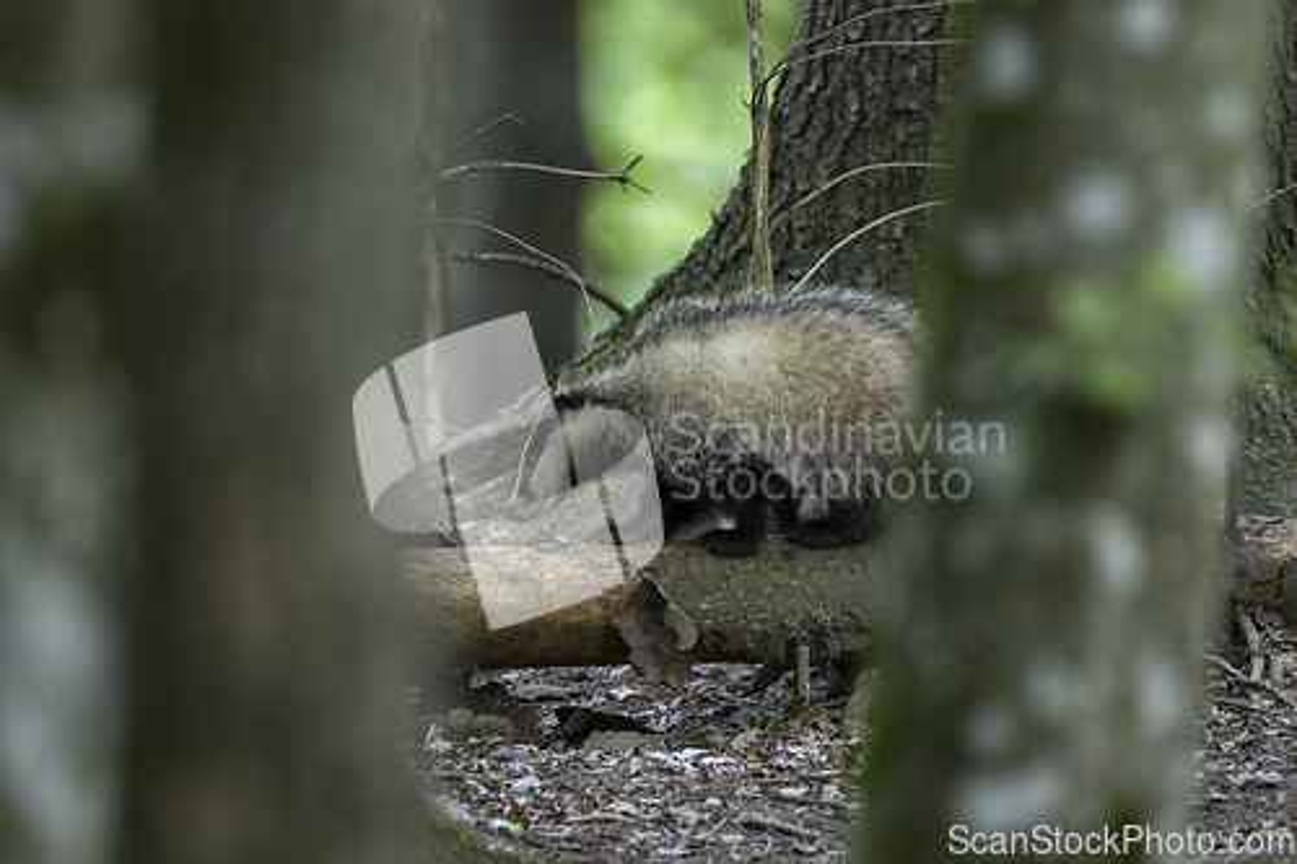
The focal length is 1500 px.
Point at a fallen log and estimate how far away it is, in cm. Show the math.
Location: (626, 608)
Endpoints: (413, 608), (880, 603)
Size in pixels = sqrt((880 - 413)**2 + (608 - 603)**2) = 467 px
Real size ~ 70.7 cm
Distance from the camera = focal length * real size / size in pixels = 1500 * 70.7 / 467 = 227.1 cm
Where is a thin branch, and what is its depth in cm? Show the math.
Location: (543, 169)
Endpoints: (426, 182), (649, 193)
Size in pixels = sqrt((649 - 426)**2 + (193 - 182)**2) = 223 px
Real size ~ 34.3 cm
Distance from the camera = focal length * real size / size in pixels = 1500 * 34.3 / 223 = 230.7 cm
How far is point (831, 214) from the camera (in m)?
2.84
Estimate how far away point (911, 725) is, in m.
1.20
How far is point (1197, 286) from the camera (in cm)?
117.6
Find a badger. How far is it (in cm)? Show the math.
Location: (745, 413)
Endpoints: (522, 460), (911, 382)
Size in pixels = sqrt((911 - 522)**2 + (460 - 382)**2) = 397 px
Real size ~ 67.8 cm
Distance from the camera = focal length * real size / size in pixels = 1500 * 67.8 / 397 = 256.2 cm
